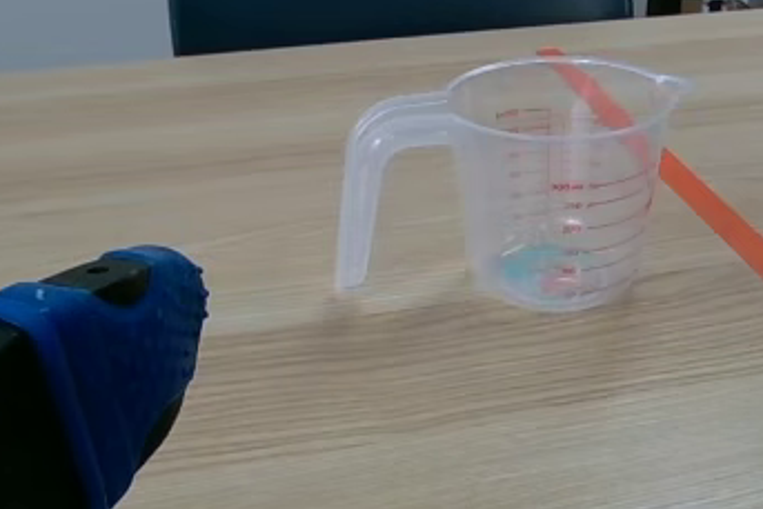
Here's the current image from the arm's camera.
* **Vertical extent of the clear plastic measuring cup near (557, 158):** 9 centimetres
